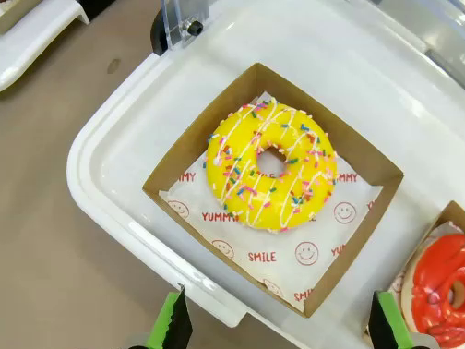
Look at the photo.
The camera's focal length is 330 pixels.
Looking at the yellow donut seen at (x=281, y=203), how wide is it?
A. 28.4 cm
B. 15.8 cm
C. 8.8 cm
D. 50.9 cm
C

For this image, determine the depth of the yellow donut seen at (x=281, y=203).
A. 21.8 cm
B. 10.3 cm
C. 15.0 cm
A

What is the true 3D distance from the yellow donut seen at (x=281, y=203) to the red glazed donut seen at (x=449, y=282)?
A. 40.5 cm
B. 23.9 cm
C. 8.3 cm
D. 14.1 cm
D

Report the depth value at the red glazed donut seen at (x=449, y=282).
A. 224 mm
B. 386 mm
A

